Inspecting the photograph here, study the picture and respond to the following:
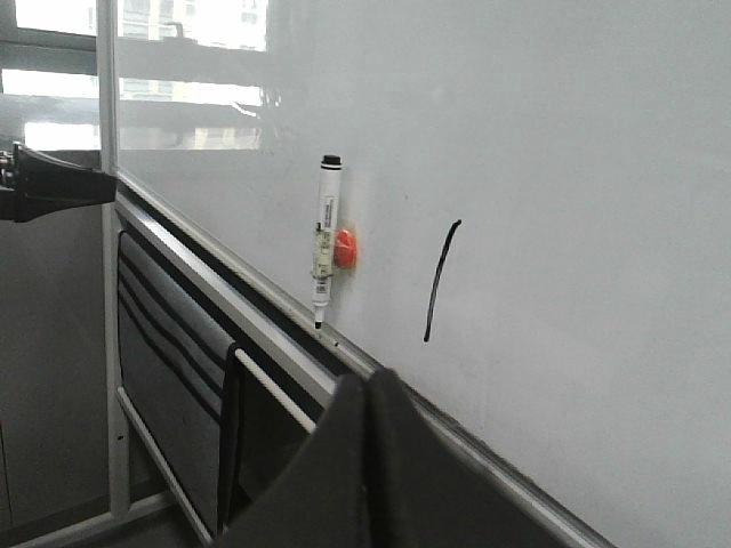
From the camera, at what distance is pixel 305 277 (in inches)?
18.94

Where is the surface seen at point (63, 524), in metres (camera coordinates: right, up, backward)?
(-0.618, -0.529, -1.135)

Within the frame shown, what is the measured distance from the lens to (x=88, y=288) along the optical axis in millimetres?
975

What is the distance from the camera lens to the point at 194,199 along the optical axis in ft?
2.136

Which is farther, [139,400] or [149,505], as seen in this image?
[149,505]

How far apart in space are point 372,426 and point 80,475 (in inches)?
49.00

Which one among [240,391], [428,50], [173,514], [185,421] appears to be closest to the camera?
[428,50]

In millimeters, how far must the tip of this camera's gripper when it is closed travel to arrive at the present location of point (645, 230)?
187

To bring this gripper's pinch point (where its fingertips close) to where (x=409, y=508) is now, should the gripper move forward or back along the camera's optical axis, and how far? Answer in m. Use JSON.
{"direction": "back", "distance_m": 0.050}

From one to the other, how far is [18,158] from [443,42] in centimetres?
29.5

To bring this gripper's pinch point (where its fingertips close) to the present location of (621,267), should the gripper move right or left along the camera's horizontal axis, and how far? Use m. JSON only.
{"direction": "right", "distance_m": 0.117}

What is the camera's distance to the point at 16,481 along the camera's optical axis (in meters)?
1.047

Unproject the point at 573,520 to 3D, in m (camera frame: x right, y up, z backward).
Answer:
(0.109, -0.138, -0.301)

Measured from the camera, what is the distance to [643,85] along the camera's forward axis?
0.245m

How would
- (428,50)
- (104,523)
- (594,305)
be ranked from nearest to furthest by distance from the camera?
(594,305), (428,50), (104,523)

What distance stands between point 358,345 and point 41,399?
2.733 ft

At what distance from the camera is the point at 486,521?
0.064 meters

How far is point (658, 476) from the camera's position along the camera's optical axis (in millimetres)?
262

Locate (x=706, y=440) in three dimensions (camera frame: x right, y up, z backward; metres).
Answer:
(0.145, -0.076, -0.243)

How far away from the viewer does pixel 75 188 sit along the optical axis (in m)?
0.420

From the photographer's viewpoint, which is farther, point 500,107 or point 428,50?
point 428,50

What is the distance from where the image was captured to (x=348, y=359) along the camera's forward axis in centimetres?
43.9

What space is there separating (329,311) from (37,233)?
26.21 inches

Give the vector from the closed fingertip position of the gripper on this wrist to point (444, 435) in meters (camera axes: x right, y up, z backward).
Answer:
(0.048, -0.081, -0.249)

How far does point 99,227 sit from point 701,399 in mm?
931

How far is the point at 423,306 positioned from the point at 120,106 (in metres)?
0.651

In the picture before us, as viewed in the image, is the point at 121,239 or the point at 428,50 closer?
the point at 428,50
